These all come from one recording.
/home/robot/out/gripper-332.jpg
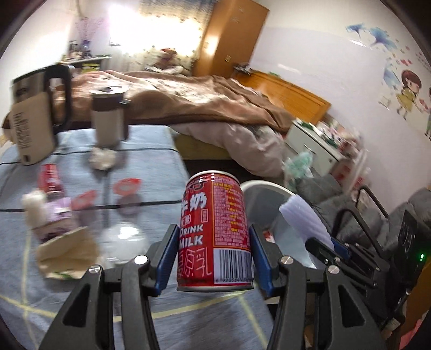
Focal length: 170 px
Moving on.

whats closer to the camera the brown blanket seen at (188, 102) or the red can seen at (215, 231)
the red can
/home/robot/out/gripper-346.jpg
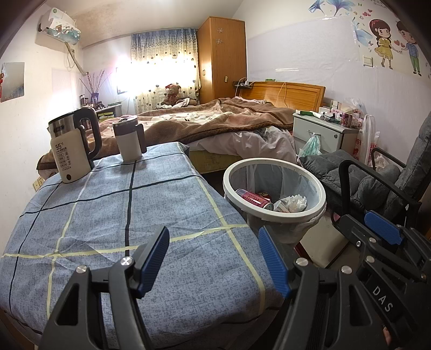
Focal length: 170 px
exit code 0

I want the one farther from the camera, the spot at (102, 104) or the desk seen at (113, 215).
the spot at (102, 104)
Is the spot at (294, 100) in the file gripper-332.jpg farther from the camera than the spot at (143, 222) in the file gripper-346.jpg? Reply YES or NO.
YES
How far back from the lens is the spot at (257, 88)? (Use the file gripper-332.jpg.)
166.6 centimeters
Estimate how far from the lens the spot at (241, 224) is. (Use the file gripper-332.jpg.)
10.6 centimeters
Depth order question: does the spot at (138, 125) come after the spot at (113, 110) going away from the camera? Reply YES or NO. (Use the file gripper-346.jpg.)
NO
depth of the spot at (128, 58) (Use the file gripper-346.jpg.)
197.1 centimeters
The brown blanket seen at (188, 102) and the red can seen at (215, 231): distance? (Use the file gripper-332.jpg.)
83.3 centimeters
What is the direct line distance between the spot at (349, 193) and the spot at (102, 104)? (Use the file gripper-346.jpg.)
328.8 centimeters
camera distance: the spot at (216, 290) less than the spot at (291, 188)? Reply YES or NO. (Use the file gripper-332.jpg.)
YES
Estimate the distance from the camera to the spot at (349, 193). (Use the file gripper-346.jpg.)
37.5 centimeters
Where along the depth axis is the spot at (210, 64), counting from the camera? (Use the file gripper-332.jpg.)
178.0 centimeters
